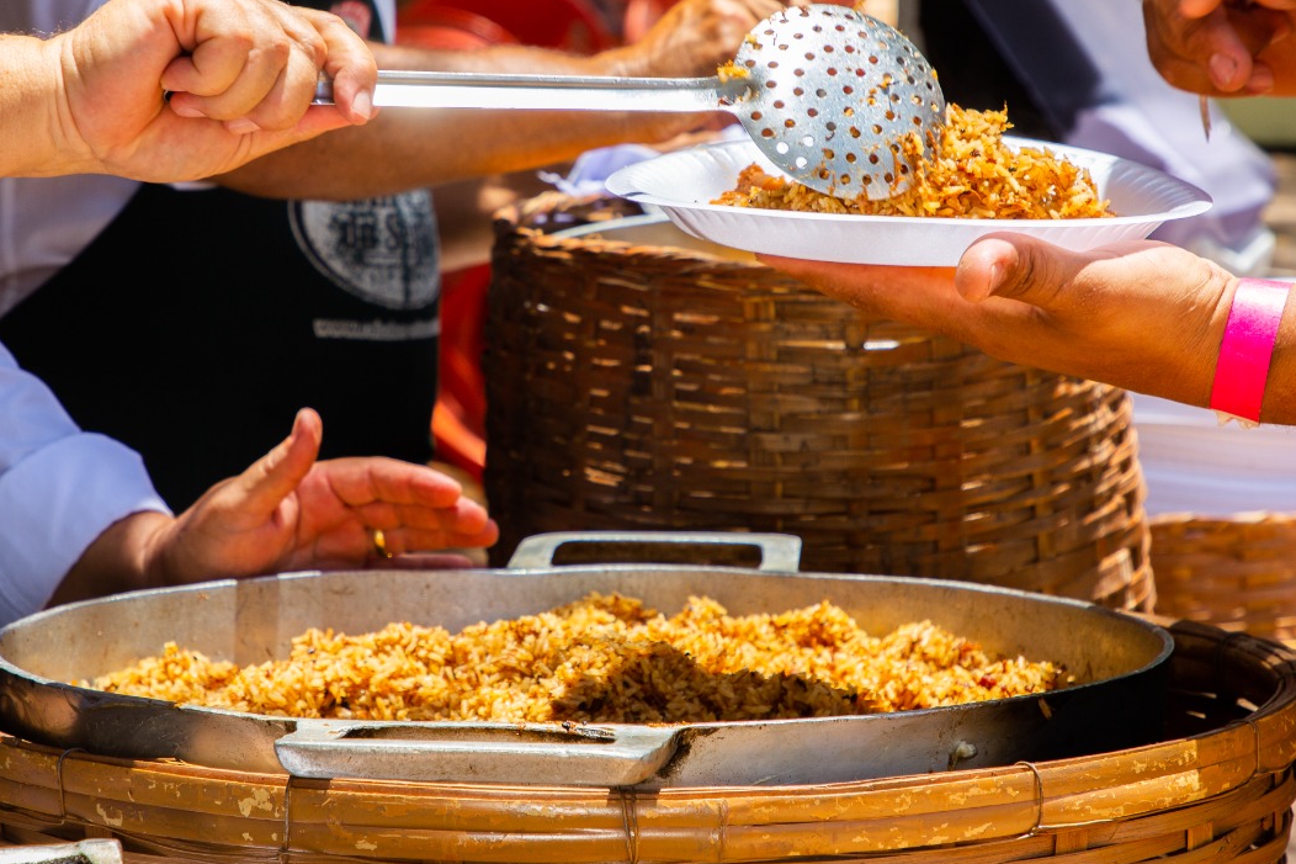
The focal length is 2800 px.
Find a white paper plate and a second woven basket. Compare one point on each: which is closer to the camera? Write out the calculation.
White paper plate: pixel (892, 237), depth ≈ 117.3 cm
Second woven basket: pixel (787, 420), depth ≈ 142.3 cm
Compare the depths: 117.3 < 142.3
Answer: white paper plate
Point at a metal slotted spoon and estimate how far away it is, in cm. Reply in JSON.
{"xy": [770, 88], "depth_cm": 130.5}
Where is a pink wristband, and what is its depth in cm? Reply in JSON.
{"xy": [1247, 348], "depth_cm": 117.0}
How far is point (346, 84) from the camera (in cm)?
110.8
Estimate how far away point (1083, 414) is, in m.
1.47
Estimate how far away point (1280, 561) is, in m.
1.80
